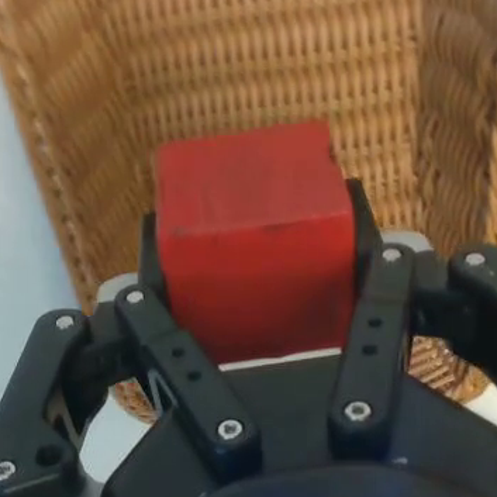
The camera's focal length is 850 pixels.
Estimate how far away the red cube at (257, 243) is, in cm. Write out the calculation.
Physical size ≈ 4.2 cm
Edge pixels: (160, 258), (355, 229)
Size in the image = sqrt((355 - 160)^2 + (258 - 229)^2) = 197 px
Depth = focal length * physical size / size in the image = 850 * 4.2 / 197 = 18.1 cm
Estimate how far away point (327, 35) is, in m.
0.366
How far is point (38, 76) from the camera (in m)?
0.341
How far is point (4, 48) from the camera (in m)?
0.327
